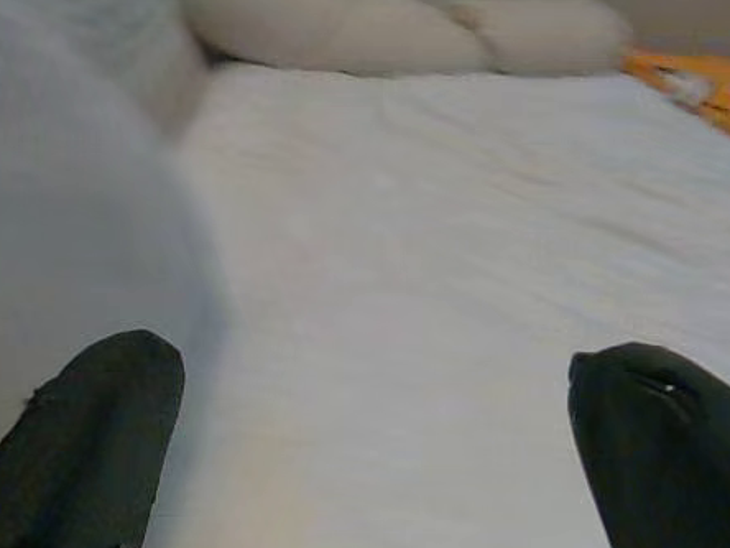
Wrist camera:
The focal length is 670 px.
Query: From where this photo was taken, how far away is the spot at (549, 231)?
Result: 619 mm
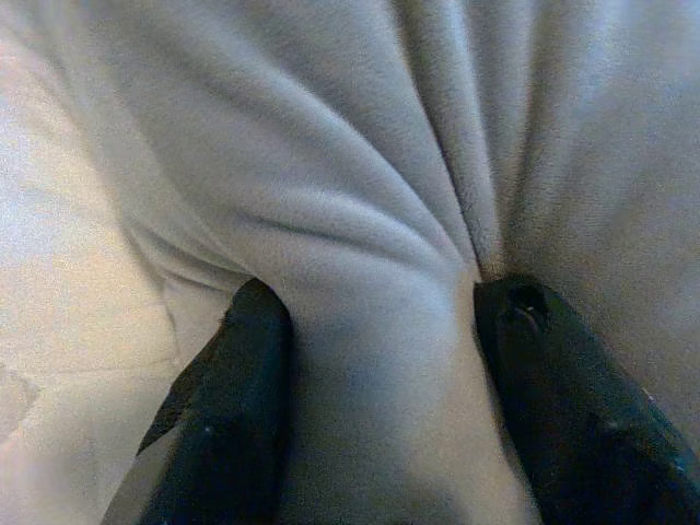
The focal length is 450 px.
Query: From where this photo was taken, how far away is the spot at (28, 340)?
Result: 111 mm
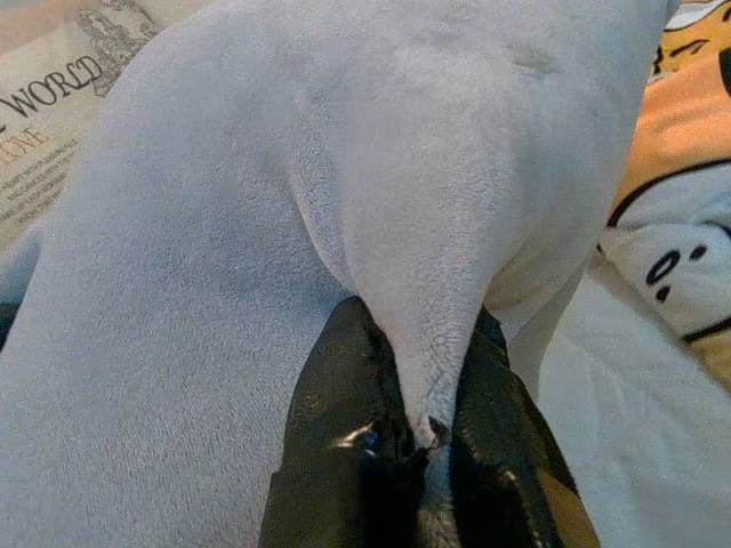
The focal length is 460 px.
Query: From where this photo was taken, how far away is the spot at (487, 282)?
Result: 69 mm
